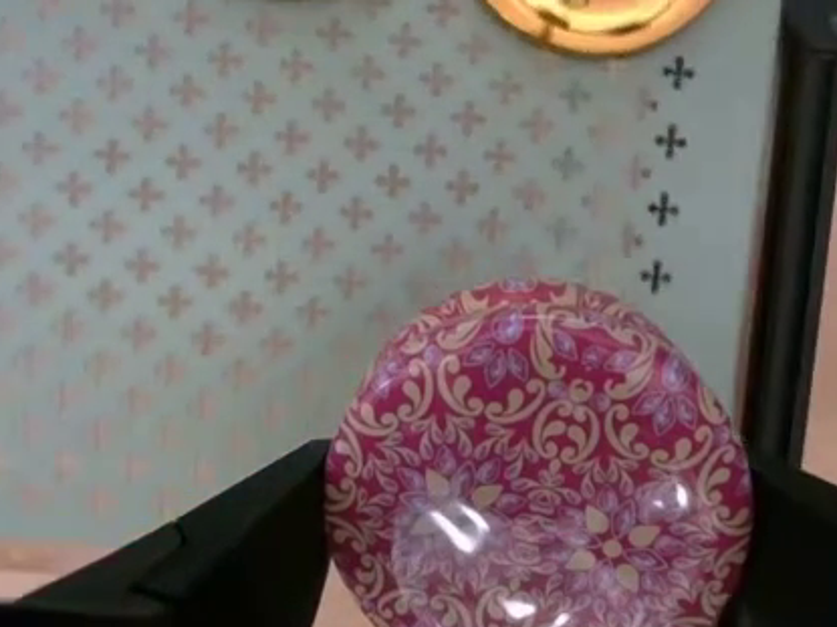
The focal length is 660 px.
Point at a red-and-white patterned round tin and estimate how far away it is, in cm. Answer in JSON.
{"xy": [539, 484], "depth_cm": 9.0}
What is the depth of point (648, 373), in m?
0.085
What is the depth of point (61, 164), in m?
0.146
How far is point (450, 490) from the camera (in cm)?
9.1
